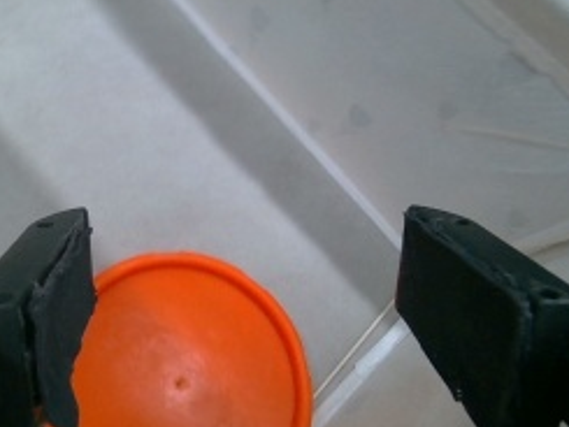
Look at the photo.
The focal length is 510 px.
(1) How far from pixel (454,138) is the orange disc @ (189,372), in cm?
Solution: Straight line: 20.5 cm.
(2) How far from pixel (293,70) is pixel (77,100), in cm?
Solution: Straight line: 15.5 cm.
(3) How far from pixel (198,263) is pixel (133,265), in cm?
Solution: Straight line: 3.8 cm.
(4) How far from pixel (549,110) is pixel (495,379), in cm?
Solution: Straight line: 23.1 cm.
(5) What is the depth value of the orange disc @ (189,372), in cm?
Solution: The orange disc @ (189,372) sits about 27.6 cm away.
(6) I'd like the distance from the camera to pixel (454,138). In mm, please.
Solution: It's 316 mm away.
